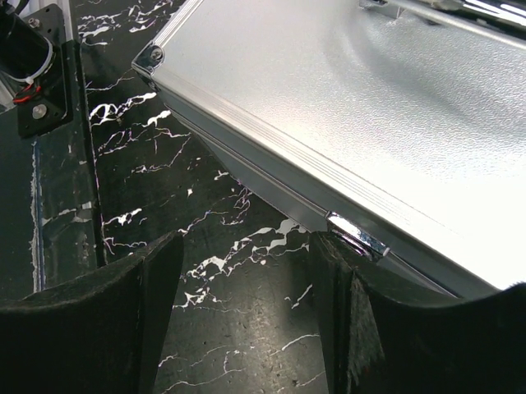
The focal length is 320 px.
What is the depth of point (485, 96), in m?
0.107
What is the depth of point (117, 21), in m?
0.404
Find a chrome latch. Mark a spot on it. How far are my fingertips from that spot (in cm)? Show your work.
Where the fingertips would meet: pixel (245, 236), depth ~ 14.9 cm
Chrome latch: pixel (367, 246), depth ~ 12.1 cm
Ahead = object depth - fingertip depth = 12.1 - 14.9 = -2.8 cm
Right of the fingertips ~ 4.7 cm
Down from the fingertips ~ 0.1 cm
Distance = sqrt(ahead**2 + right**2 + down**2) = sqrt((-2.8)**2 + 4.7**2 + 0.1**2) = 5.5 cm
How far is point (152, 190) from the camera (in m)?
0.317
